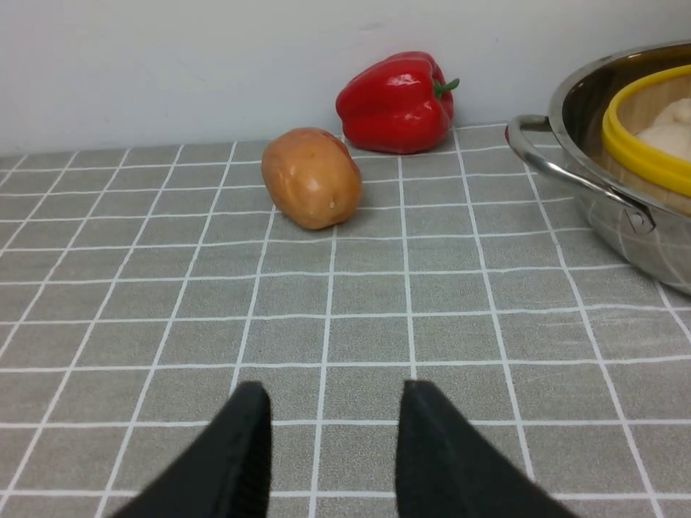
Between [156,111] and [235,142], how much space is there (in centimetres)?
7.2

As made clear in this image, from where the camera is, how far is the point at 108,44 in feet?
1.71

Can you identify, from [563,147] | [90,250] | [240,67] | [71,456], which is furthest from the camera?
[240,67]

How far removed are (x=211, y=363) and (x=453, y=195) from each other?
0.22m

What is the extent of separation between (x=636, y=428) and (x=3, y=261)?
1.307 ft

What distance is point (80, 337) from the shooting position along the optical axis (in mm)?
372

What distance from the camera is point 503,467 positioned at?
8.6 centimetres

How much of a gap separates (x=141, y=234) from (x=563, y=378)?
29.5 centimetres

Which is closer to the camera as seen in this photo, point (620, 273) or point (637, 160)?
point (637, 160)

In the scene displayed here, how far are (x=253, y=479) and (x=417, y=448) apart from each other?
0.03m

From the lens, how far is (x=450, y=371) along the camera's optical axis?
336 mm

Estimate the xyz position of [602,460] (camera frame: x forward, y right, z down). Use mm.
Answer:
(290, 112, 89)

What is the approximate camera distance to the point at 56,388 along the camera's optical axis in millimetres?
340

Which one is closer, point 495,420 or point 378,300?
point 495,420

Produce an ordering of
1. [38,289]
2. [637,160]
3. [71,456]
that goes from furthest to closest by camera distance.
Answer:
[38,289] > [637,160] > [71,456]

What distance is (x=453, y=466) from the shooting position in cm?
8.5

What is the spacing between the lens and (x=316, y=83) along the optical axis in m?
0.54

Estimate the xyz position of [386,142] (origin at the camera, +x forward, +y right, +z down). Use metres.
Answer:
(0.514, 0.032, -0.092)

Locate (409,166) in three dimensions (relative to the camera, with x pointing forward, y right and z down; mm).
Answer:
(511, 50, -72)

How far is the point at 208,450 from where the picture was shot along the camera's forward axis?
0.289ft

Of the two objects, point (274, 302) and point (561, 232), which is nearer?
point (274, 302)

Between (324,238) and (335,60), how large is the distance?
176 mm

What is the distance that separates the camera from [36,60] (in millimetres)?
528
